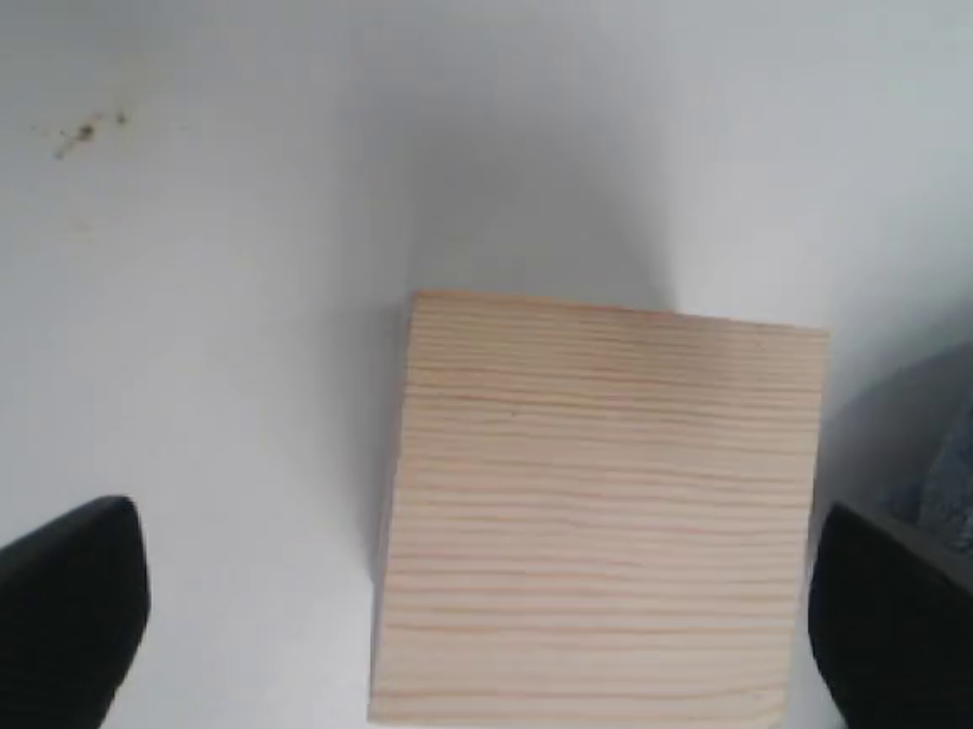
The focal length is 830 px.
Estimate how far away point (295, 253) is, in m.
0.22
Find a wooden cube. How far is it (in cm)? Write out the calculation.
Pixel: (598, 522)
Edges: (574, 728), (618, 309)
Apparent size = sqrt((618 - 574)^2 + (728 - 309)^2) = 421 px
Actual size ≈ 7.5 cm
Distance = focal length * actual size / apparent size = 830 * 7.5 / 421 = 14.8 cm
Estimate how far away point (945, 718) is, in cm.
9.2
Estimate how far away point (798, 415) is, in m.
0.15
